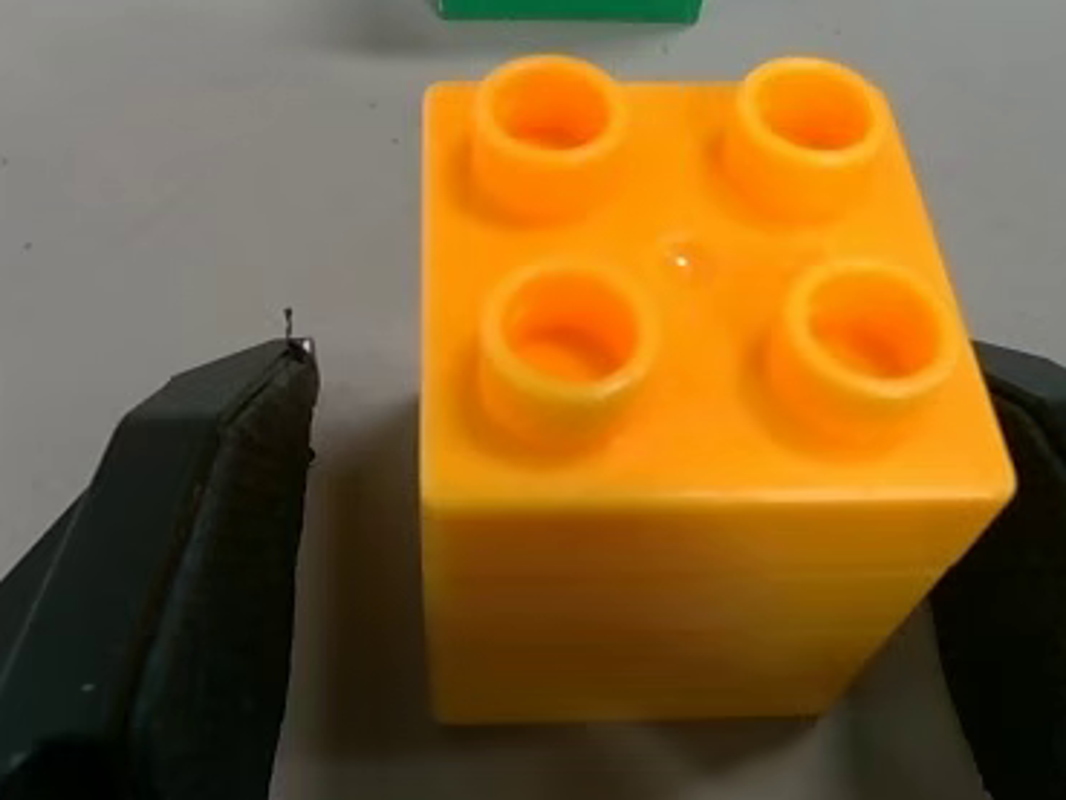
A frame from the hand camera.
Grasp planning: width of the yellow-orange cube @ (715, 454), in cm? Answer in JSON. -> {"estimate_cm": 3.3}
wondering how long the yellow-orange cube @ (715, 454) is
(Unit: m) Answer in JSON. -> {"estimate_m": 0.049}
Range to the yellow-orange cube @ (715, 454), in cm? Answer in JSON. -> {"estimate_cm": 6.6}
